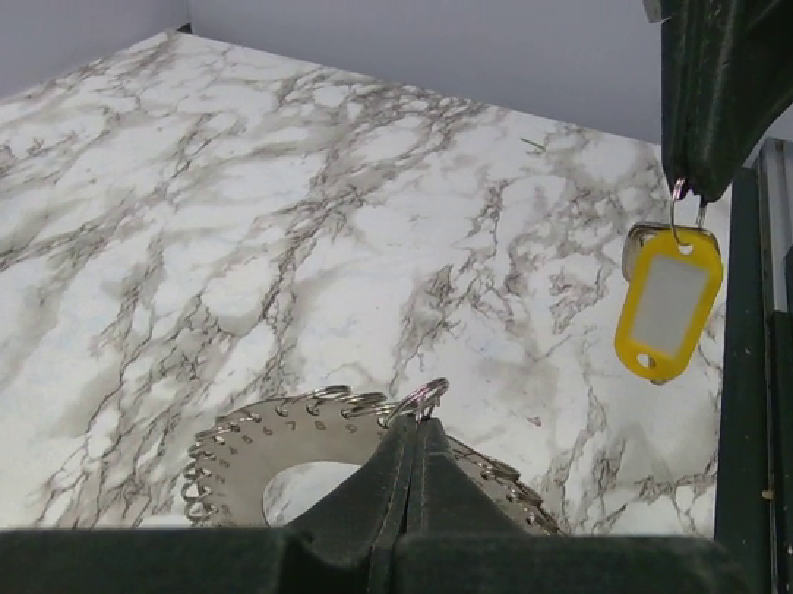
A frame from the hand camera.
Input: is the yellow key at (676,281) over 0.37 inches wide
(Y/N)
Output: Y
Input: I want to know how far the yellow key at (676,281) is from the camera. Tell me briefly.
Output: The camera is separated from the yellow key at (676,281) by 147 millimetres.
